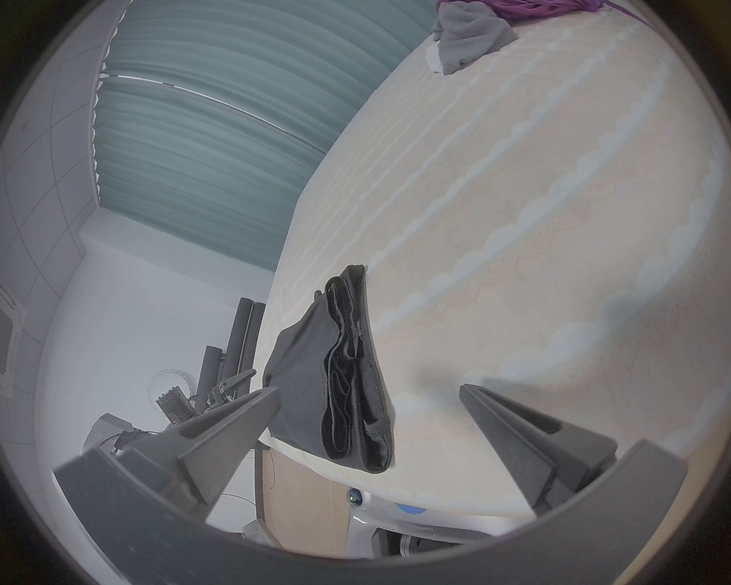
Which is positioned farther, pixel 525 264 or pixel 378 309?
pixel 378 309

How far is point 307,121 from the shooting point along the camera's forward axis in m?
1.129

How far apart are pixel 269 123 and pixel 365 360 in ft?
5.809

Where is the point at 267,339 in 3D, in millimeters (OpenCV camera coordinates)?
(-318, 153, 593)

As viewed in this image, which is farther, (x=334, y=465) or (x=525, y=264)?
(x=334, y=465)

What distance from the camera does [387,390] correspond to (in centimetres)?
15.3

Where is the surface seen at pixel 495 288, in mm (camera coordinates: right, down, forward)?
(81, -3, 109)

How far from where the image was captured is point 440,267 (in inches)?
5.91

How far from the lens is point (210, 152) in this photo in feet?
3.823

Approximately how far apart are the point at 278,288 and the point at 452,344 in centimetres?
71.0

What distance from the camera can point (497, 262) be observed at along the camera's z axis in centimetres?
11.2

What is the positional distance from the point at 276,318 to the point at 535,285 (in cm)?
62.2

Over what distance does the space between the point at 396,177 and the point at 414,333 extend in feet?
0.717

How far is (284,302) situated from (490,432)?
22.18 inches

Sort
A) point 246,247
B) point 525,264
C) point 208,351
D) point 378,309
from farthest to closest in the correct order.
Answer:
1. point 246,247
2. point 208,351
3. point 378,309
4. point 525,264

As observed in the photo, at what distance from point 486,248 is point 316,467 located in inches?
12.04

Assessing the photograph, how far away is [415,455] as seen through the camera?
111mm

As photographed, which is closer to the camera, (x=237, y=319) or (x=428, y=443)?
(x=428, y=443)

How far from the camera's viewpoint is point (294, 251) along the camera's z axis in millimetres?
666

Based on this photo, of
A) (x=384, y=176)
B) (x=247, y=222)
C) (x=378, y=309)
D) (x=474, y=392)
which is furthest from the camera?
(x=247, y=222)

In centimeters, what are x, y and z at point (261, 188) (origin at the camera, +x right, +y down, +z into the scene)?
(-94.8, -95.2, 154.6)

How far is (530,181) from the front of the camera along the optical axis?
0.101m

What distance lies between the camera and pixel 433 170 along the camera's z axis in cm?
19.2
